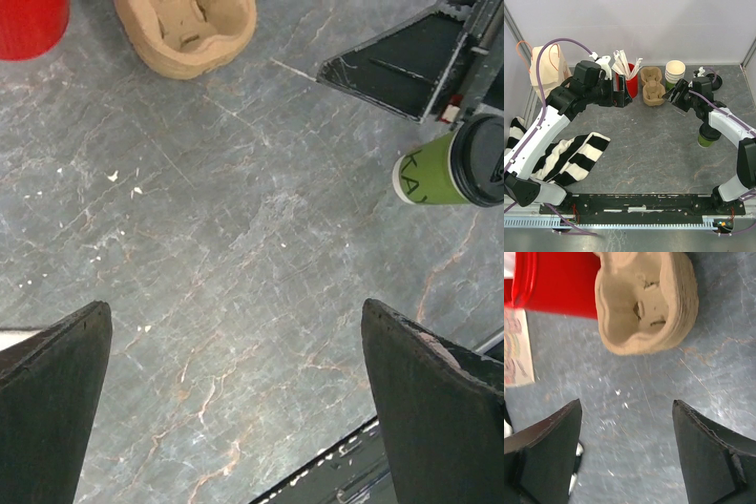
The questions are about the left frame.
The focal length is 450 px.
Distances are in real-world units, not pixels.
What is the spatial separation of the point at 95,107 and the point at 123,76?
0.041m

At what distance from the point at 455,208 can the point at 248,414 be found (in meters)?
0.359

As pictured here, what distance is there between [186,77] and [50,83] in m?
0.121

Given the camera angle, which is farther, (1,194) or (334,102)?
(334,102)

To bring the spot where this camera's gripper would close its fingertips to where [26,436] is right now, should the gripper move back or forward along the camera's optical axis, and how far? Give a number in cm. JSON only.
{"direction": "back", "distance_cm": 6.2}

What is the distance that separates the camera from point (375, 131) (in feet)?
1.743

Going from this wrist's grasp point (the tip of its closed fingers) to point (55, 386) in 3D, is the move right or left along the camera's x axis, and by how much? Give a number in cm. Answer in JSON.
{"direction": "left", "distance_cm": 3.9}

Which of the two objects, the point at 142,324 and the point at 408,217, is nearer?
the point at 142,324

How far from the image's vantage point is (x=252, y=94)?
18.53 inches

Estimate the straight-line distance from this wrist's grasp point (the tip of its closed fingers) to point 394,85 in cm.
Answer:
20.4

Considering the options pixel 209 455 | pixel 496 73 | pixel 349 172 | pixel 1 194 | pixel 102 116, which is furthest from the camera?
pixel 349 172

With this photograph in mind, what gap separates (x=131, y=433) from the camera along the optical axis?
1.359 ft

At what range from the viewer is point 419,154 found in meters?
0.495

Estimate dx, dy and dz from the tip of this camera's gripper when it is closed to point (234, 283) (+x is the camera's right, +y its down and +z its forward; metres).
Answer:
(-0.013, 0.013, 0.308)

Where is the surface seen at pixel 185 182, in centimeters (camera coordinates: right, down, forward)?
(-6.5, -6.8, 44.0)

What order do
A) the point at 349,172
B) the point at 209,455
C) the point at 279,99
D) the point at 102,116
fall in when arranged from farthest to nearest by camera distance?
1. the point at 349,172
2. the point at 279,99
3. the point at 209,455
4. the point at 102,116

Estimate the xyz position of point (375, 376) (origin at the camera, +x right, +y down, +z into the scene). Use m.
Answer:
(0.036, 0.036, 0.133)

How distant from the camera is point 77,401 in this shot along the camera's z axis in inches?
4.52

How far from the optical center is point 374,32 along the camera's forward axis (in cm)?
53.4

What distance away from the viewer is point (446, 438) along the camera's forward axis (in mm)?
88

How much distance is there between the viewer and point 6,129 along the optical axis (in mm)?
379

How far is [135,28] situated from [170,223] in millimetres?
169

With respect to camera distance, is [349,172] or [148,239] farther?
[349,172]

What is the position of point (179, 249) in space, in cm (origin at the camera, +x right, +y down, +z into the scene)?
(-7.1, -0.3, 43.6)

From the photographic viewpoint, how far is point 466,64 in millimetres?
260

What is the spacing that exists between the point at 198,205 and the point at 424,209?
28.5 cm

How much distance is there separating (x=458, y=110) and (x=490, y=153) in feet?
0.628
